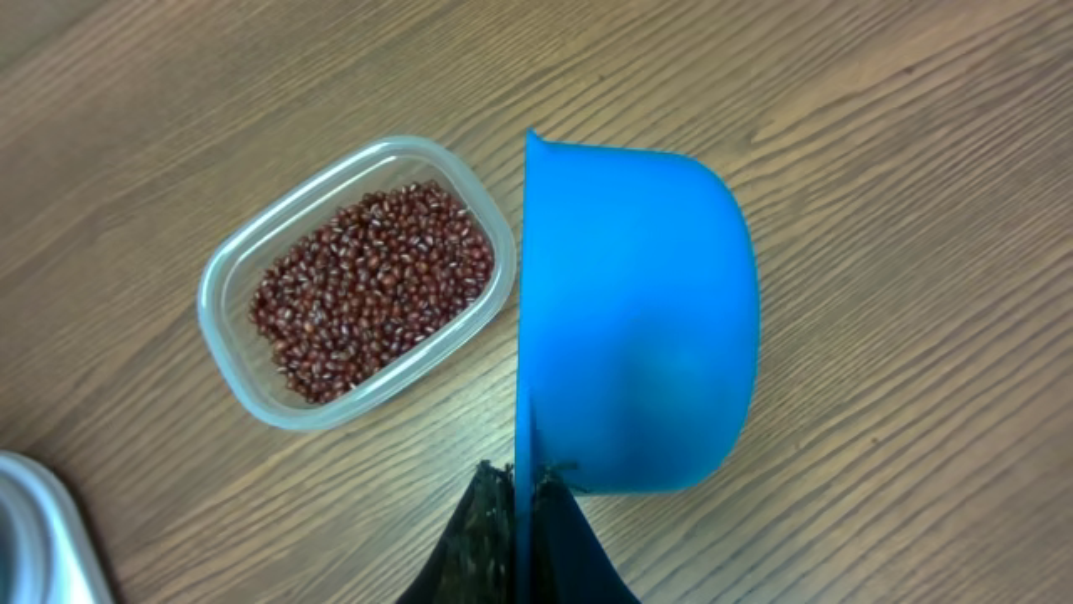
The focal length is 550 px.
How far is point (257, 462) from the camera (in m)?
0.334
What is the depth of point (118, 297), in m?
0.365
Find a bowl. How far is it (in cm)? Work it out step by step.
Location: (399, 160)
Edge pixels: (223, 376), (486, 192)
Apparent span = √((486 − 223)² + (376 − 192)²) = 321 px
Actual span ≈ 16.1 cm
Depth = focal length × actual span ÷ apparent span = 550 × 16.1 ÷ 321 = 27.6 cm
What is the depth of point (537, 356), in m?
0.092
